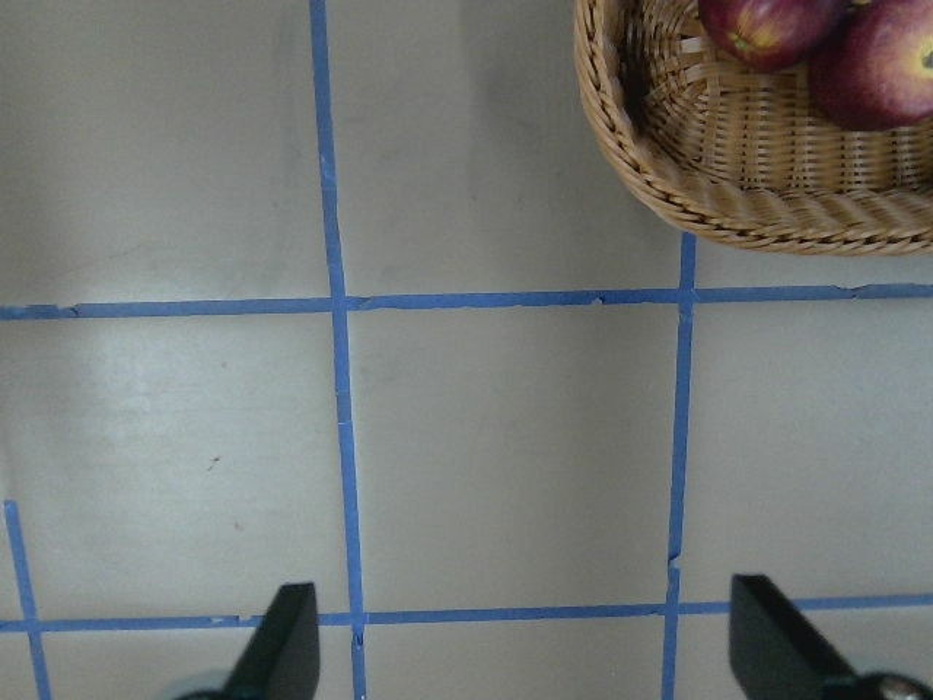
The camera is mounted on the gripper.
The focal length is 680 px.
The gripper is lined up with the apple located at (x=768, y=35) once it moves 6.0in to the right and 8.1in up.
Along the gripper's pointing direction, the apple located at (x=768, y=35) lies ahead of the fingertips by 9.3in.
